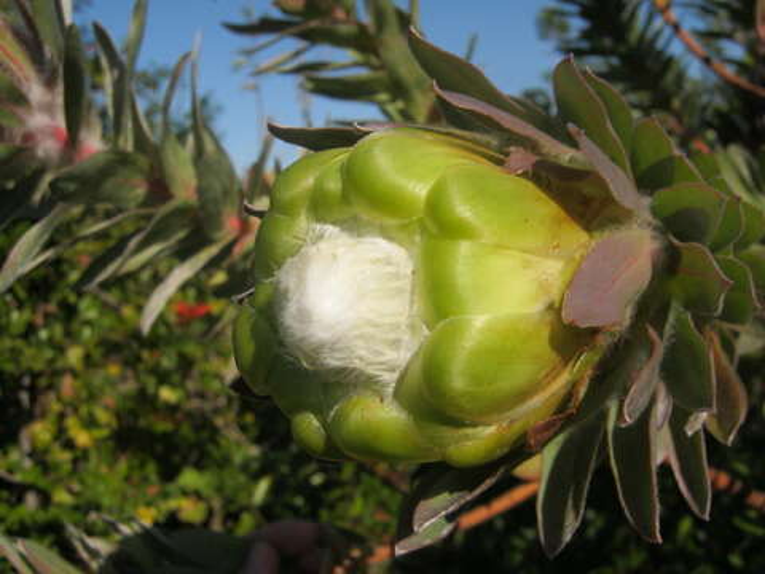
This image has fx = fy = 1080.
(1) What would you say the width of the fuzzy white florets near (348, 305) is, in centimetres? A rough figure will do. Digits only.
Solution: 3
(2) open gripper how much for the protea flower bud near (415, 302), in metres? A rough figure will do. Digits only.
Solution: 0.06
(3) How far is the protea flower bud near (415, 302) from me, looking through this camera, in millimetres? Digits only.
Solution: 205
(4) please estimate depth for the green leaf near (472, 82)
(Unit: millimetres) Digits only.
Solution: 230
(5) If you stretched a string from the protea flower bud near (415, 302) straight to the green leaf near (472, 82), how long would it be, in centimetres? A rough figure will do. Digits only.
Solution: 5
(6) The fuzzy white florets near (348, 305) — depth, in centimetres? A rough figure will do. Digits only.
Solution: 21
